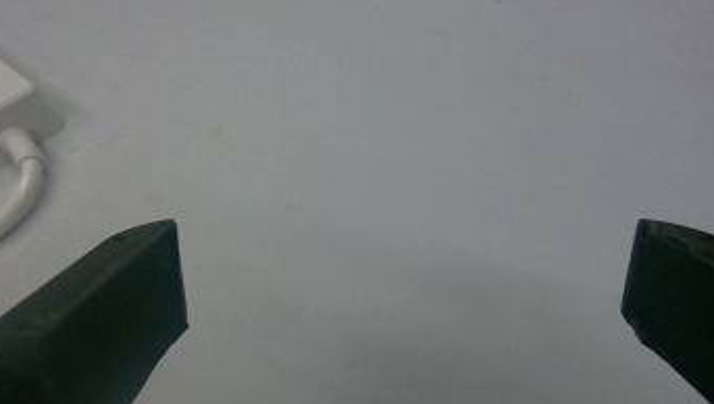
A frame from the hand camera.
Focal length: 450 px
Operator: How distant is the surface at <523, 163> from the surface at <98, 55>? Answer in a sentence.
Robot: A straight line from the surface at <98, 55> to the surface at <523, 163> would be 22.9cm long.
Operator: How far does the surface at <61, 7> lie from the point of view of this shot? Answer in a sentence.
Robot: The range from the camera to the surface at <61, 7> is 27.5cm.
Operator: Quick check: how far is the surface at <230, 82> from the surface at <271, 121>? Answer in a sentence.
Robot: The straight-line distance between the surface at <230, 82> and the surface at <271, 121> is 3.8cm.
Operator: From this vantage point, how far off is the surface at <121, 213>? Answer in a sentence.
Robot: The surface at <121, 213> is at a depth of 18.6cm.
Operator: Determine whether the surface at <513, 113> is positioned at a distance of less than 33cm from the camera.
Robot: yes
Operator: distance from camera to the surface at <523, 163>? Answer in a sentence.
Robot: The image puts the surface at <523, 163> at a depth of 20.1cm.
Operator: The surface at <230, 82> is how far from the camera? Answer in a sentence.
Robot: The depth of the surface at <230, 82> is 23.3cm.
